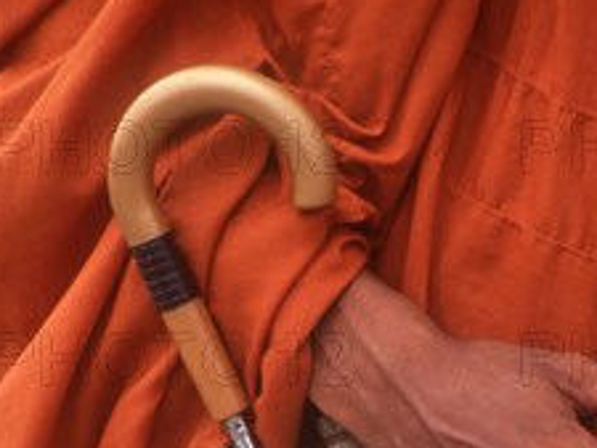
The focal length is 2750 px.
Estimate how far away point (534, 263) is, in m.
1.152
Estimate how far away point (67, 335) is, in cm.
116.4
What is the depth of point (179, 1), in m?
1.171
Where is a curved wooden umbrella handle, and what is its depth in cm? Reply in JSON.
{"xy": [155, 224], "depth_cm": 113.9}
